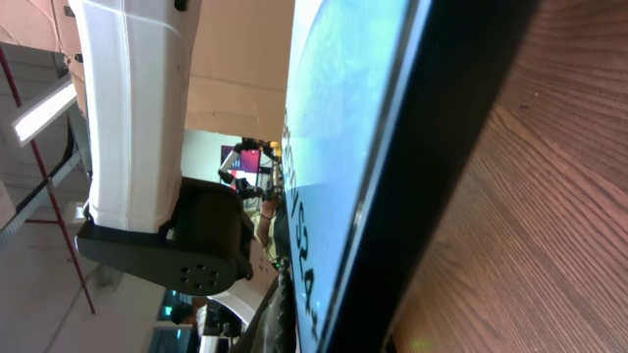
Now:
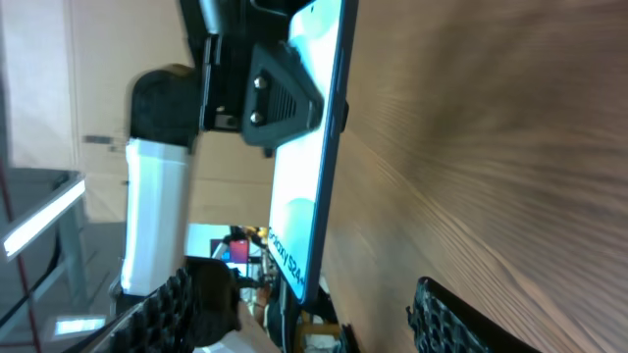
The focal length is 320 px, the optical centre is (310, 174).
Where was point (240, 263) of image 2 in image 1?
[251, 172]
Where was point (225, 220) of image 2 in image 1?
[236, 130]
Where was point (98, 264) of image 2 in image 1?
hidden
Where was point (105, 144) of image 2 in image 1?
hidden
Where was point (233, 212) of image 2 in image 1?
[245, 121]
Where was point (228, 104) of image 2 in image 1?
out of view
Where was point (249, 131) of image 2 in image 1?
moved
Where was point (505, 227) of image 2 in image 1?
out of view
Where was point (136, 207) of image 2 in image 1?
[86, 104]
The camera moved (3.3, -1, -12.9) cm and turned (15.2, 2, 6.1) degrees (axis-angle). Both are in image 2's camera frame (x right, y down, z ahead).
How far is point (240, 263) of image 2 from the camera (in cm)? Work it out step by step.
Match in image 1: (251, 172)
Lens distortion: small
With the camera's turn undone = (251, 172) rotated by (-15.2, -2, -6.1) degrees = (242, 266)
Disparity in y = 266 - 263 = 3 px, too small to triangulate
Depth ≈ 323.4 cm
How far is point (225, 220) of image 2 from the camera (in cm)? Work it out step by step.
Match in image 1: (236, 130)
Lens distortion: small
With the camera's turn undone = (236, 130) rotated by (-15.2, -2, -6.1) degrees = (224, 224)
Disparity in y = 224 - 220 = 4 px, too small to triangulate
Depth ≈ 101.5 cm
